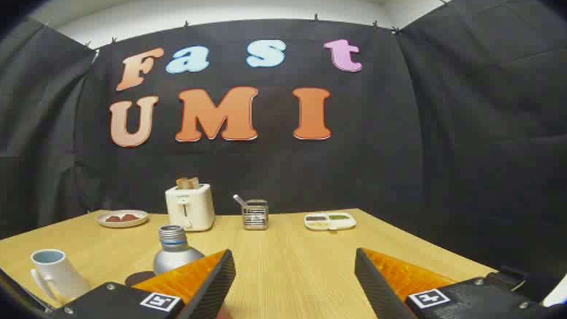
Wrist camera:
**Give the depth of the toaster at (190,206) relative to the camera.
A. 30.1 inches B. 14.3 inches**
A.

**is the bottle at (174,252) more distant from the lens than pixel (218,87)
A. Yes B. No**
B.

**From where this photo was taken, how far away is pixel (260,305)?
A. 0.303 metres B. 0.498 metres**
A.

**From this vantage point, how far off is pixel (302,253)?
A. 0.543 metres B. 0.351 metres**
A.

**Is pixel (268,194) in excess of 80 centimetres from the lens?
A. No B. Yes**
B.

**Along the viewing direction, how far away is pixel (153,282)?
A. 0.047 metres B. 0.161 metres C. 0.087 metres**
C.

